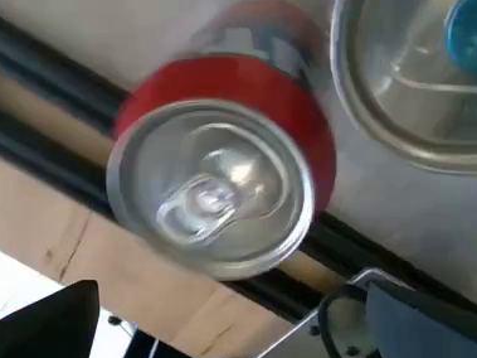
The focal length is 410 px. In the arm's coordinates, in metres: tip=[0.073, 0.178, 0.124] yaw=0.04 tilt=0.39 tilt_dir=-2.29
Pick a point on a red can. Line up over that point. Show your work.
Red can: pixel (224, 176)
Where the gripper would land: (249, 263)
Error right in the picture ≈ -0.009 m
Error up in the picture ≈ 0.027 m
Picture right, in the arm's axes = (cos(yaw), sin(yaw)) = (cos(0.04), sin(0.04)) = (0.999, 0.040)
Picture up, in the arm's axes = (-sin(yaw), cos(yaw)) = (-0.040, 0.999)
Move = error right × picture right + error up × picture up = -0.009 × (0.999, 0.040) + 0.027 × (-0.040, 0.999) = (-0.010, 0.027) m
Target = tip + move = (0.073, 0.178) + (-0.010, 0.027) = (0.063, 0.205) m
Distance to move = √((-0.010)² + 0.027²) = 0.029 m
Lined up before the move (within 0.02 m)? 0.029 ≥ 0.02, so no
